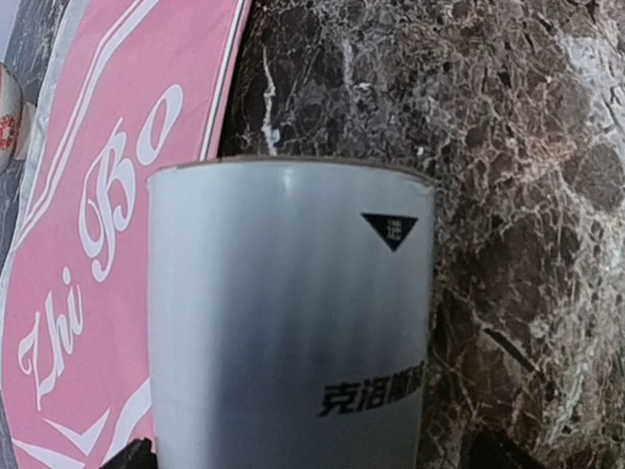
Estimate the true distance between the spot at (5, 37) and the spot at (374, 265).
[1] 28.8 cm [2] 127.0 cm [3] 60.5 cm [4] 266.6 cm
[3] 60.5 cm
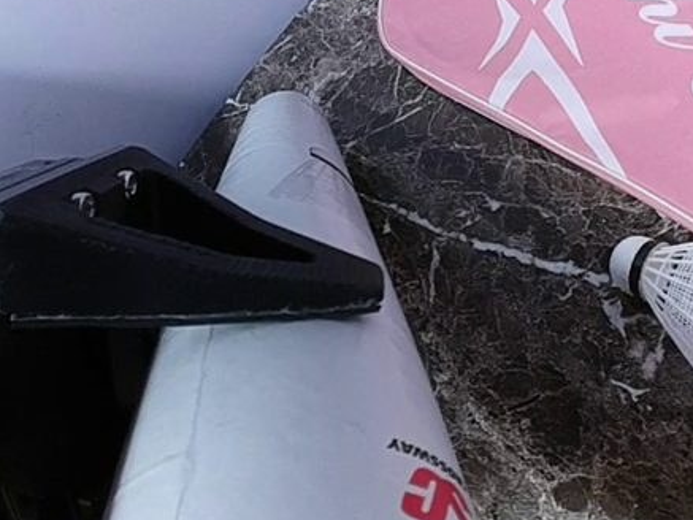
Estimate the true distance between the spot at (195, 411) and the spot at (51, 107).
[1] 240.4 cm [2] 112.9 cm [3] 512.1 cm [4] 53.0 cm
[4] 53.0 cm
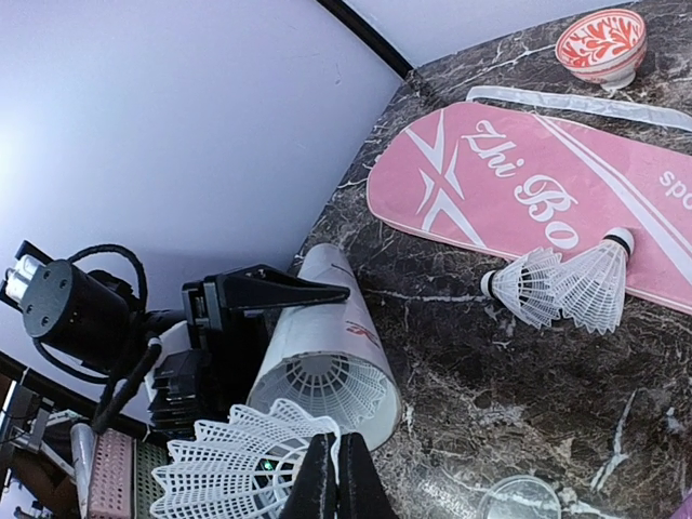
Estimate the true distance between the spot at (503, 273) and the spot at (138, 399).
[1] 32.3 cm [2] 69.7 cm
[2] 69.7 cm
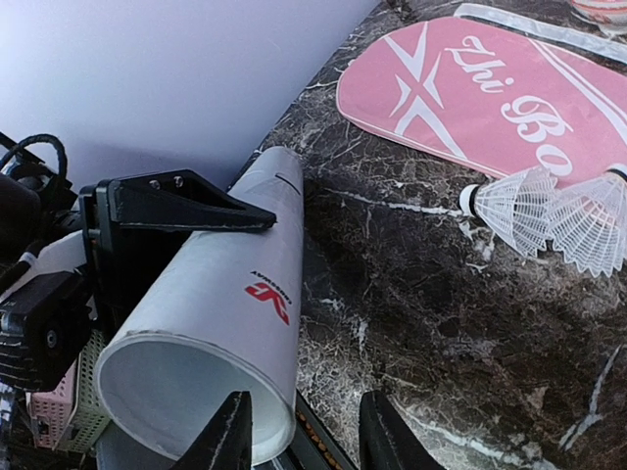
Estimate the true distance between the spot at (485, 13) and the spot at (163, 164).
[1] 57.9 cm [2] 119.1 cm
[1] 57.9 cm
